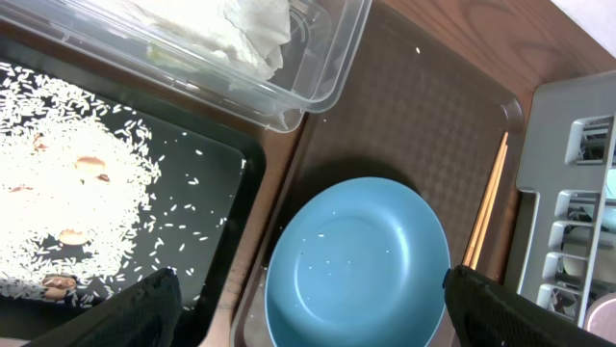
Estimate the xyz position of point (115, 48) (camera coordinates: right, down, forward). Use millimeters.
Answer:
(-161, -103, 255)

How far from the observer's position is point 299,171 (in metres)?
0.319

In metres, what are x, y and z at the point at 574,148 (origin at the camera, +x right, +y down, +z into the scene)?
(0.335, -0.032, 0.393)

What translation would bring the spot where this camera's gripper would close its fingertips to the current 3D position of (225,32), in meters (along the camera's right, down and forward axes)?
(-0.065, -0.144, 0.145)

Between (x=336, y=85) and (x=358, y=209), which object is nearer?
(x=336, y=85)

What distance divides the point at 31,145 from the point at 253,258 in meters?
0.200

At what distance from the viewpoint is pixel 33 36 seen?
239mm

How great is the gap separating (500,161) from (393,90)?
0.196 metres

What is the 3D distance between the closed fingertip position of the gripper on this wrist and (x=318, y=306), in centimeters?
24.7

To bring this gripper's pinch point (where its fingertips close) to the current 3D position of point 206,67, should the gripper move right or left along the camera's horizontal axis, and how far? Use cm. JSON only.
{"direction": "left", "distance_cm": 8.1}

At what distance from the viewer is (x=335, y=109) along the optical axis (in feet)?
1.106

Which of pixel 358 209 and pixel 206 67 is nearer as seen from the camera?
pixel 206 67

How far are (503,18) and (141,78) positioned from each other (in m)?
0.476

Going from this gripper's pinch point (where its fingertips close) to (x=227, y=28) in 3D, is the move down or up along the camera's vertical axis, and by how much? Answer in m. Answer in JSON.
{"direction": "up", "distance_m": 0.147}

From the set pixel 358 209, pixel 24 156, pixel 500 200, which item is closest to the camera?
pixel 24 156

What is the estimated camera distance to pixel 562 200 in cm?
38.6

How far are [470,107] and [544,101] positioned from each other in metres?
0.127

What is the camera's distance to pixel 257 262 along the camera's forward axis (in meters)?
0.300

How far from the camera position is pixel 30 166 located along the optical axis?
0.236 m

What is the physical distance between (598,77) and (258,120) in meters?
0.429

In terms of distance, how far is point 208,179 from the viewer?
0.942 ft

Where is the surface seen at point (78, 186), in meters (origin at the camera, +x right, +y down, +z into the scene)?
(-0.185, 0.010, 0.247)

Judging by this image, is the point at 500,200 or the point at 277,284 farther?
the point at 500,200

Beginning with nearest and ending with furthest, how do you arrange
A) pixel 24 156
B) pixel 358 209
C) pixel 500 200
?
1. pixel 24 156
2. pixel 358 209
3. pixel 500 200

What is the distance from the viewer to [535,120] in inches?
17.49

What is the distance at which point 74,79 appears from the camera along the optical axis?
0.807ft

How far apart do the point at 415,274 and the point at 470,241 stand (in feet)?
0.369
